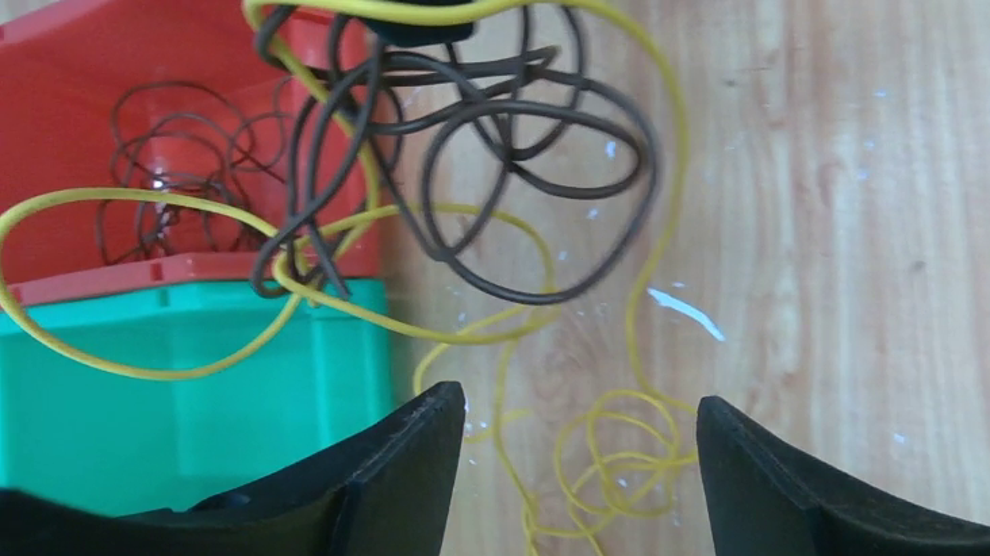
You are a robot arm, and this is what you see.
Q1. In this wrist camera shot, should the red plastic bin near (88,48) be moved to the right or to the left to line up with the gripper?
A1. Right

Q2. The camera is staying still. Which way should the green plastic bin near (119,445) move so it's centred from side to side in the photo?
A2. Right

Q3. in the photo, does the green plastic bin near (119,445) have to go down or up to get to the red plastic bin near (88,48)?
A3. Up

